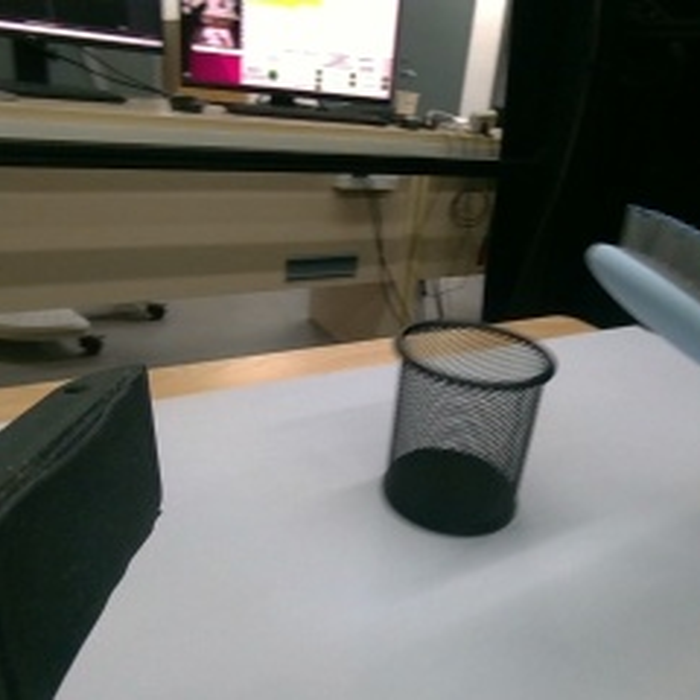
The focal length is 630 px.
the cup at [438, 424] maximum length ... 12.1 centimeters
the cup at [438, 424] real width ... 7.2 centimeters
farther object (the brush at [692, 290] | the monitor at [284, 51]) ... the monitor
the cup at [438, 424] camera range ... 32.9 centimeters
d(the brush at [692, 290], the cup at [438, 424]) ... 13.6 centimeters
